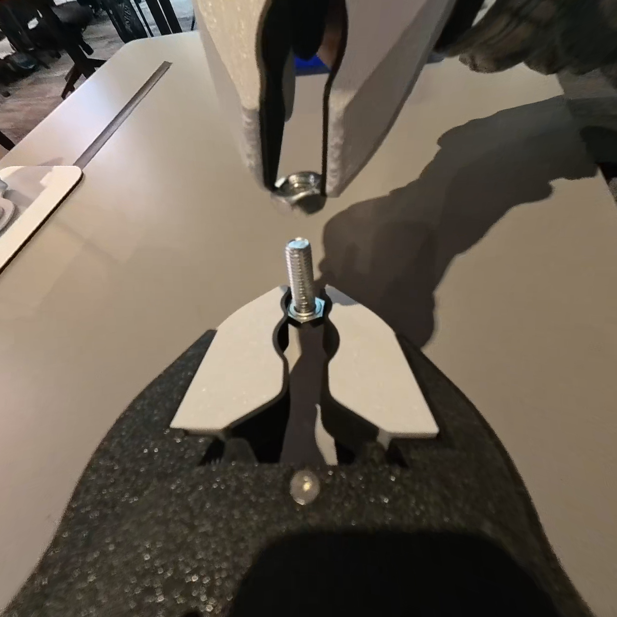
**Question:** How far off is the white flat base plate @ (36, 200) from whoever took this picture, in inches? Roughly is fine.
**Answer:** I'd say 13 inches.

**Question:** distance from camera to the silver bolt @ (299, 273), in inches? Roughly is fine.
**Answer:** Around 4 inches.

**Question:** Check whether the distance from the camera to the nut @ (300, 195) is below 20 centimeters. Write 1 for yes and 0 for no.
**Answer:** 1

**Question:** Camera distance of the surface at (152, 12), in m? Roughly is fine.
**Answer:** Looks like 2.21 meters.

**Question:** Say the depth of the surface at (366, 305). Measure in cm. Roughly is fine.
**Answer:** 20 centimeters.

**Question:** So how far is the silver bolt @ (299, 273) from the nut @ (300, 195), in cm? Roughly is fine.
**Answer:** Somewhere around 3 centimeters.

